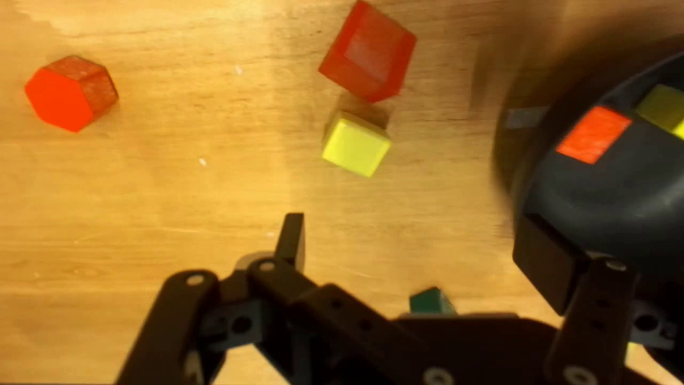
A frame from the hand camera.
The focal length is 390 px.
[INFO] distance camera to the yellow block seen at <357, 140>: 22.7cm.
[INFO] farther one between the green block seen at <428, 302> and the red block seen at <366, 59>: The green block.
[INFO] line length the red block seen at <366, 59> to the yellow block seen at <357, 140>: 4.7cm.
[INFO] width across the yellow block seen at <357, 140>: 3.6cm.
